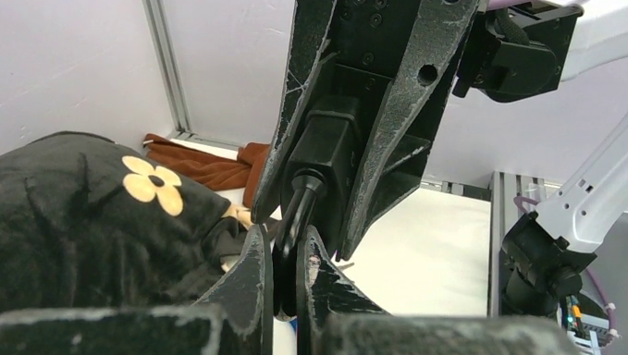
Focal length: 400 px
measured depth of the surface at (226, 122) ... 37.4 in
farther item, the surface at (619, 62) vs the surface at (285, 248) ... the surface at (619, 62)
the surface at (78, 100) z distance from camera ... 27.6 in
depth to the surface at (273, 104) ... 34.5 in
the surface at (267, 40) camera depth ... 31.1 in
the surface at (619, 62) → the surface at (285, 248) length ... 28.4 in
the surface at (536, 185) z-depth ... 30.2 in
